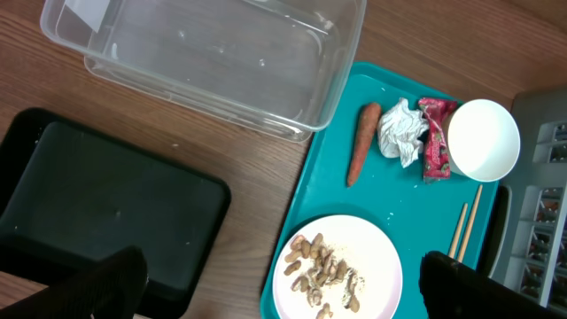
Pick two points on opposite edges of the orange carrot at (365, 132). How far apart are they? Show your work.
True size: about 12.2 cm
Edges: (351, 185), (373, 103)
Size in pixels = sqrt((373 - 351)^2 + (185 - 103)^2) = 85 px
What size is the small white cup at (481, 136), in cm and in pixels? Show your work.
True size: about 11.8 cm
Edges: (475, 100), (490, 180)
Size in pixels = sqrt((490 - 475)^2 + (180 - 100)^2) = 81 px
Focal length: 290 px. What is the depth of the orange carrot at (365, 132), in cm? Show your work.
Distance = focal length * true size / size in pixels = 290 * 12.2 / 85 = 41.6 cm
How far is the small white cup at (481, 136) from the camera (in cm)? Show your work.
Distance = focal length * true size / size in pixels = 290 * 11.8 / 81 = 42.2 cm
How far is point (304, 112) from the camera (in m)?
0.421
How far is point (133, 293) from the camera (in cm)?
8.8
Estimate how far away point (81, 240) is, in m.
0.370
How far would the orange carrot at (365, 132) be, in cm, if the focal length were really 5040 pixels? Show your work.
Distance = focal length * true size / size in pixels = 5040 * 12.2 / 85 = 723.4 cm
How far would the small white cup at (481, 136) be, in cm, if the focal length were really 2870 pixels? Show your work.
Distance = focal length * true size / size in pixels = 2870 * 11.8 / 81 = 418.1 cm
